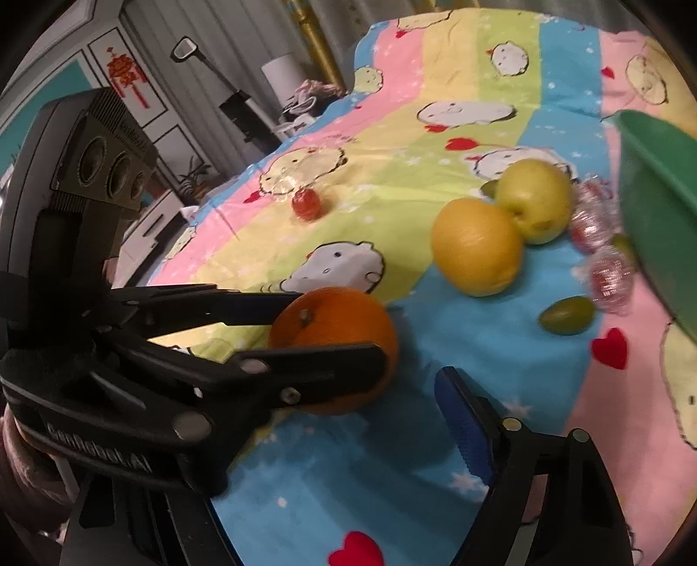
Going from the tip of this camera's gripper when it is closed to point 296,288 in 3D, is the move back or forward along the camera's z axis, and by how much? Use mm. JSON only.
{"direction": "forward", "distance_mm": 69}

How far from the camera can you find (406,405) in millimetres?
119

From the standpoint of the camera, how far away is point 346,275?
19.4 cm

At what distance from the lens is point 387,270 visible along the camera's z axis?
0.18 m

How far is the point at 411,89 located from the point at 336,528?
662mm

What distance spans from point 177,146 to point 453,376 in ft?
8.40

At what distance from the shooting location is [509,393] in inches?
3.98

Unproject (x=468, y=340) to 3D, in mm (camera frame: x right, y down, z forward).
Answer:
(63, 22, 127)

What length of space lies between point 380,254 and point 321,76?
4.004ft

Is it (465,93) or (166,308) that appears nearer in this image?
(166,308)

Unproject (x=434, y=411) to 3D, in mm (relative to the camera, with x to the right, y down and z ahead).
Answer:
(41, 53, 112)

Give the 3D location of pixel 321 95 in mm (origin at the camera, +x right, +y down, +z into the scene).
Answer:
(-71, -581, 611)

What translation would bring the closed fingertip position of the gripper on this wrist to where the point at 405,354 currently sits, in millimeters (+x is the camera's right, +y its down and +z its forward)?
(30, -7, 8)

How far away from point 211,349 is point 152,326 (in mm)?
95

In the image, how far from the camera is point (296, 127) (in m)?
0.60

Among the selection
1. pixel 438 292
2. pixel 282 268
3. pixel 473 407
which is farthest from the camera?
pixel 282 268

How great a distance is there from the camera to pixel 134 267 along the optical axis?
156.1 cm

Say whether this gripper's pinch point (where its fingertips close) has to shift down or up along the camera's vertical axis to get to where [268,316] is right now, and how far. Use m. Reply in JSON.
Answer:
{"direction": "up", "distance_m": 0.026}

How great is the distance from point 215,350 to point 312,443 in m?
0.12

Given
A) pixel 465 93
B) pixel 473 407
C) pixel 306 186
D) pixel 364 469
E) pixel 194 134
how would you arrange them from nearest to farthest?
pixel 473 407 → pixel 364 469 → pixel 306 186 → pixel 465 93 → pixel 194 134

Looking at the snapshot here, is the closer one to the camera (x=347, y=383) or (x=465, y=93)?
(x=347, y=383)

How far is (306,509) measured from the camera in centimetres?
9.9

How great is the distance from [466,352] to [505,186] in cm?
10.4

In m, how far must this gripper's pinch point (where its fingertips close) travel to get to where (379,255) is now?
0.10

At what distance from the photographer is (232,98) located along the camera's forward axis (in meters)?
0.97

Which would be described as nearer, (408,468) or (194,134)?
(408,468)

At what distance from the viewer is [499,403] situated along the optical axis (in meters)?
0.10
